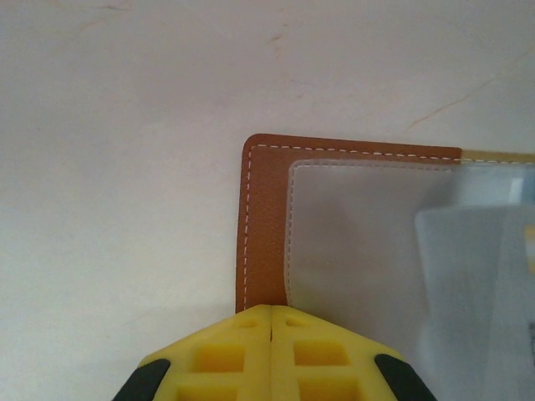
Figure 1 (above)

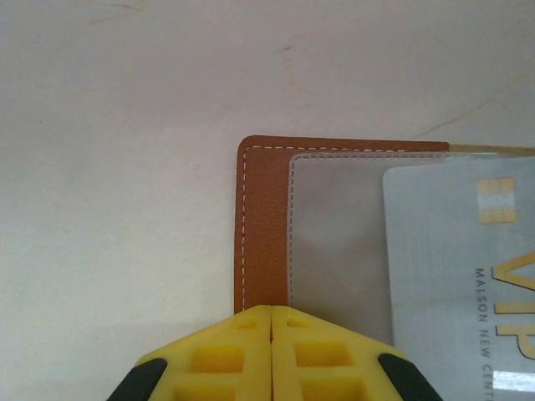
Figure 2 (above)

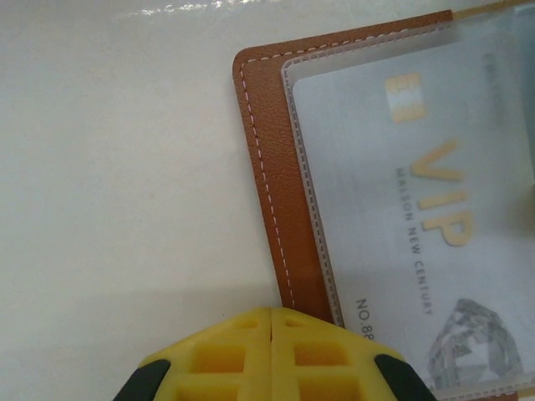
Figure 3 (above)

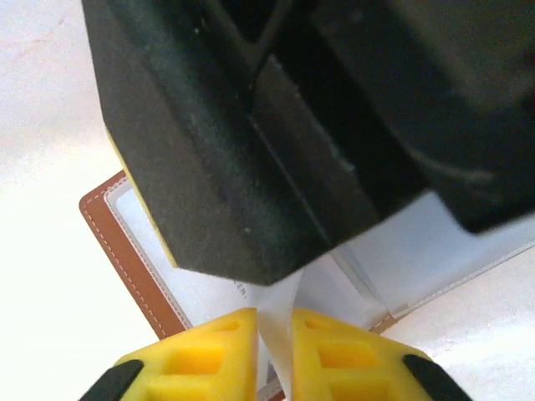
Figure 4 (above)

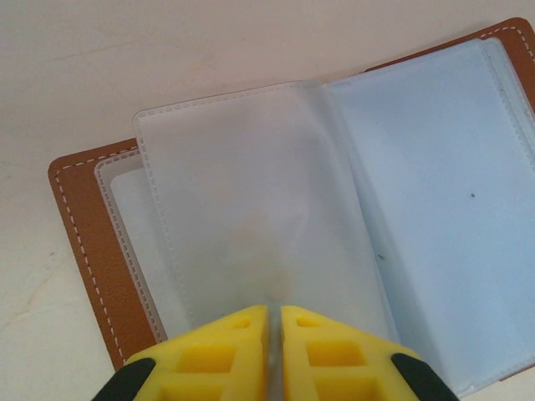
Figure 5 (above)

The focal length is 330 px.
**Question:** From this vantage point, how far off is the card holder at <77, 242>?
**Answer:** 96 mm

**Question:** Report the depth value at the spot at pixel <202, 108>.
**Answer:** 91 mm

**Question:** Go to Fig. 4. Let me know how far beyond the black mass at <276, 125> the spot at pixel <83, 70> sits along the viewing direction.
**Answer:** 104 mm

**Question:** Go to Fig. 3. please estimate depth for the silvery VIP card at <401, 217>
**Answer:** 84 mm

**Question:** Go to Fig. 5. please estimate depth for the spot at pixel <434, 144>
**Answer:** 101 mm

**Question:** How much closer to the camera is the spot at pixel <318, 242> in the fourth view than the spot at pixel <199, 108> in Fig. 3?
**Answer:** 46 mm

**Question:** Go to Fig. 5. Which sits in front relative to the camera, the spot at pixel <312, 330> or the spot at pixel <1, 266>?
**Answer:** the spot at pixel <312, 330>

